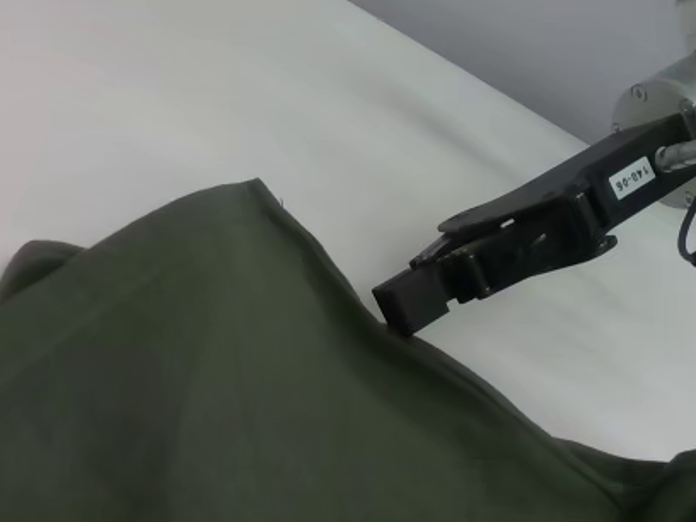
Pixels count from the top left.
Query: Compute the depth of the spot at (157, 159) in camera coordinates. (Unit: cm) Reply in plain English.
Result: The spot at (157, 159) appears at a camera distance of 45.2 centimetres.
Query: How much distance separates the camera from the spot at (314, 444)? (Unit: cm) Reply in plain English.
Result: Along the camera's viewing axis, the spot at (314, 444) is 30.4 centimetres out.
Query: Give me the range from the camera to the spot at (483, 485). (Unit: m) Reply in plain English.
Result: The camera sees the spot at (483, 485) at a depth of 0.337 metres.
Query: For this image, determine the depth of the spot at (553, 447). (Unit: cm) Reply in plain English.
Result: From the lens, the spot at (553, 447) is about 37.6 centimetres away.
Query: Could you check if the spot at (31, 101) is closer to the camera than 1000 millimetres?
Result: Yep
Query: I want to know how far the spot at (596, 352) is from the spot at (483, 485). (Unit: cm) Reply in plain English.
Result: The distance of the spot at (596, 352) from the spot at (483, 485) is about 17.9 centimetres.
